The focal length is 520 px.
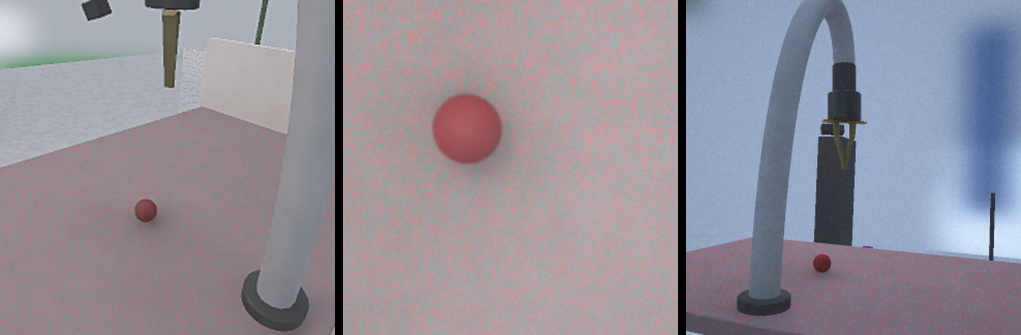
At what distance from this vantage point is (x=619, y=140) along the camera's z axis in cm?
34.9

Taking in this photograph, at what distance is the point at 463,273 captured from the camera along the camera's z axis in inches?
15.11

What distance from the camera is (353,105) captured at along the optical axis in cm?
34.6

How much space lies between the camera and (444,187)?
1.189 ft

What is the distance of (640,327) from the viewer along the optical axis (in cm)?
39.6

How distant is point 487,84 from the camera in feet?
1.113

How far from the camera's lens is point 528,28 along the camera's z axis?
328 mm
